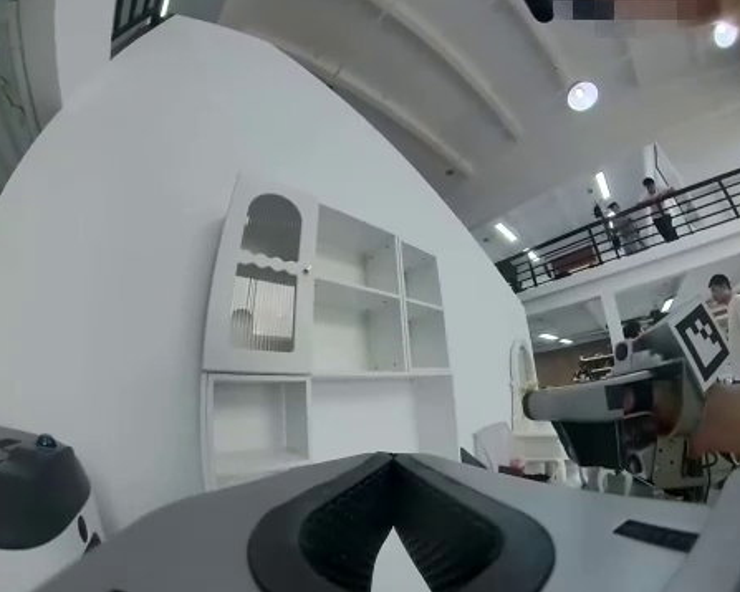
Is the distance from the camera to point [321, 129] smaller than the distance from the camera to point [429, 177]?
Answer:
yes
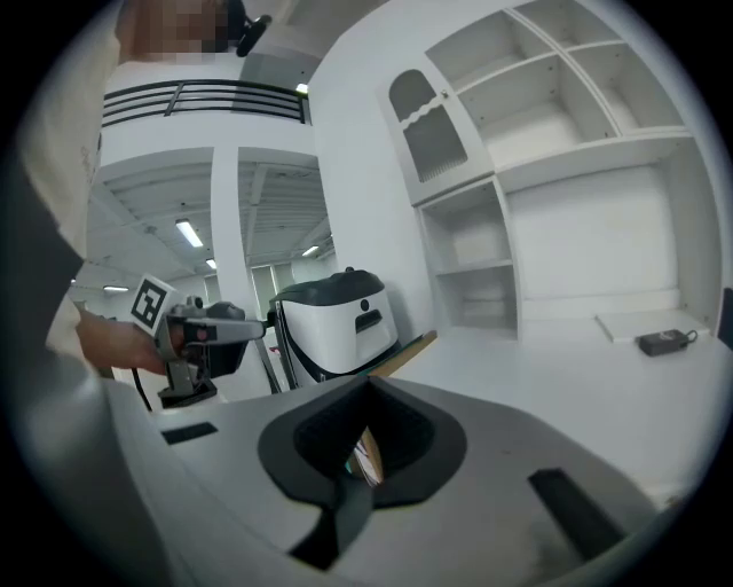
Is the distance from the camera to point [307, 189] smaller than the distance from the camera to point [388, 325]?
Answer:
no
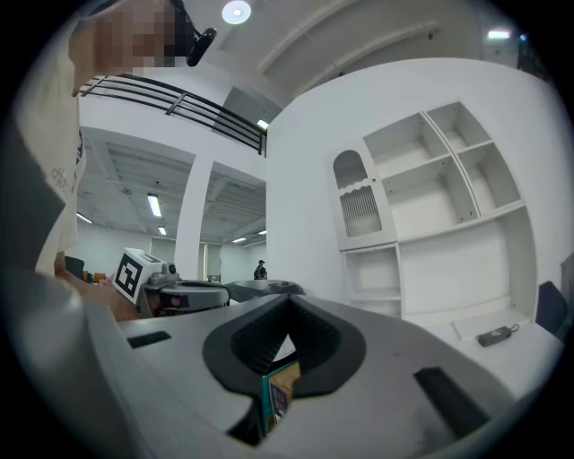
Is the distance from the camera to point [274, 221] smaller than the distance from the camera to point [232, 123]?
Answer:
yes
